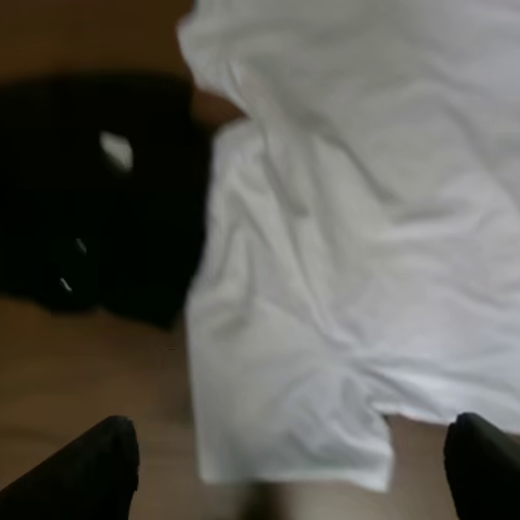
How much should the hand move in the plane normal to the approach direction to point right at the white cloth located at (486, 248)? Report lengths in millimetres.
The sideways and vertical offset from the gripper's axis to the white cloth located at (486, 248) is 178 millimetres to the right and 105 millimetres down.

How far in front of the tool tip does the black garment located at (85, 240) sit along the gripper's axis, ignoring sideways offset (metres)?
Around 0.299 metres forward.

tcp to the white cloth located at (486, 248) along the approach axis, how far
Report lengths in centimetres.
I'd say 33.5 centimetres.

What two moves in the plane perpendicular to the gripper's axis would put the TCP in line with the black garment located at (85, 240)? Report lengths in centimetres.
The gripper should go 17.1 centimetres to the left and 8.3 centimetres down.

